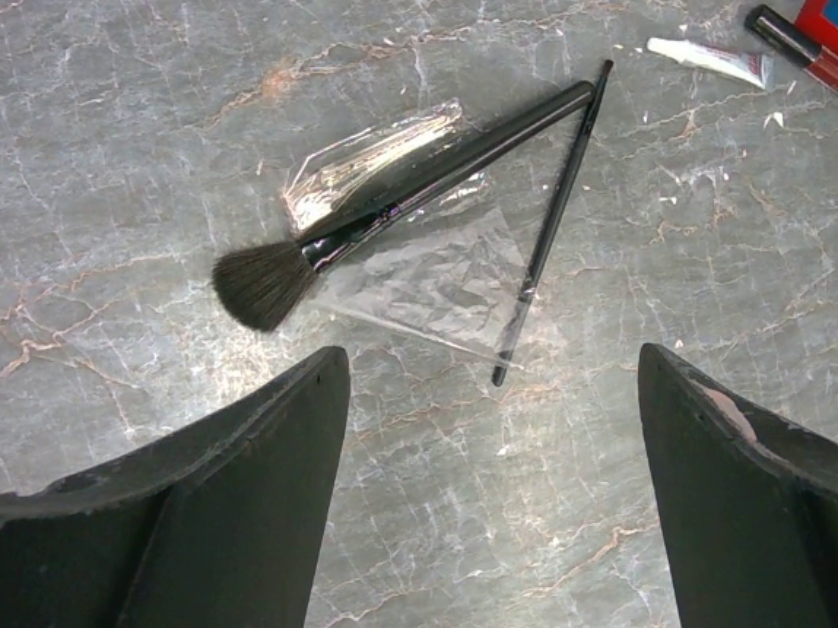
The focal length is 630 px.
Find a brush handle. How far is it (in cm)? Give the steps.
Pixel: (460, 161)
Endpoints: (307, 257), (587, 83)
Size in the image = sqrt((587 - 307)^2 + (257 - 83)^2) = 330 px
Physical size ≈ 15.0 cm
Depth = focal length * physical size / size in the image = 630 * 15.0 / 330 = 28.6 cm
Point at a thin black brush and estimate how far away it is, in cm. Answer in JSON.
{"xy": [564, 189], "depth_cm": 30.1}
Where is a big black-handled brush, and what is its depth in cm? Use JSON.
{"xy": [267, 273], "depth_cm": 26.5}
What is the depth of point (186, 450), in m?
0.085
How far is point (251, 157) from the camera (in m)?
0.272
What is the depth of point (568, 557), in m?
0.330
